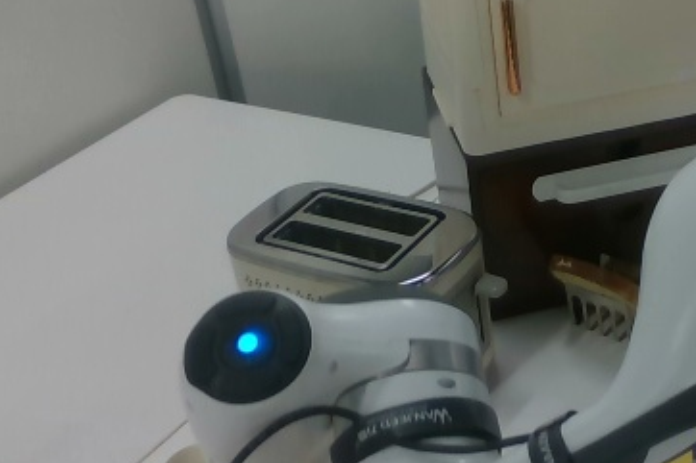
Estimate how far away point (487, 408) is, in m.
0.685
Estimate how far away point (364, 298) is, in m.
0.697
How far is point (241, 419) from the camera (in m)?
0.625
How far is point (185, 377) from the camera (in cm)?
63.6
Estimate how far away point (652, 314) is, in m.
0.596
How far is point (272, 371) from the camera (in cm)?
62.4
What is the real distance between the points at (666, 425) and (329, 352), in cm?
18.7
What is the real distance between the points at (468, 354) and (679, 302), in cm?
15.4
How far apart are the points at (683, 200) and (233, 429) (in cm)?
27.0
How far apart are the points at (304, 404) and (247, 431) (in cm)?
3.4
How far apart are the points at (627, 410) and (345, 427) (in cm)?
17.1
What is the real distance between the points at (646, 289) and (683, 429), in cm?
7.4
